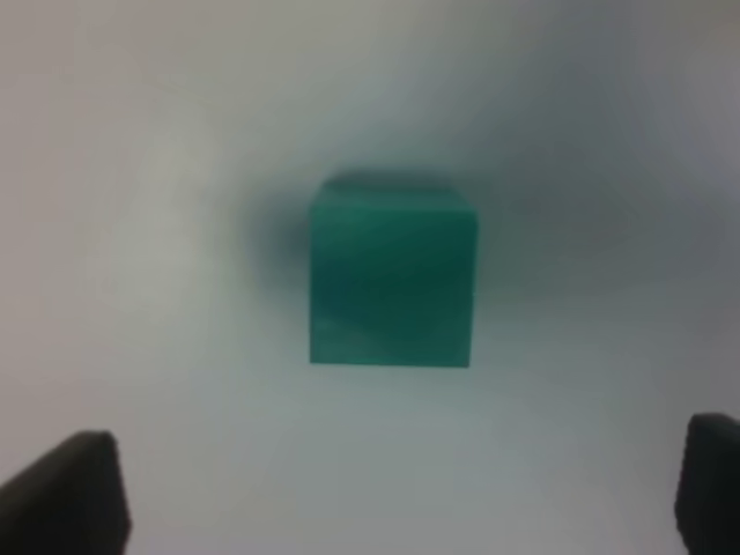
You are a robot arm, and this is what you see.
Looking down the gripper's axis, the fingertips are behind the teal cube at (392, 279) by 61 mm.
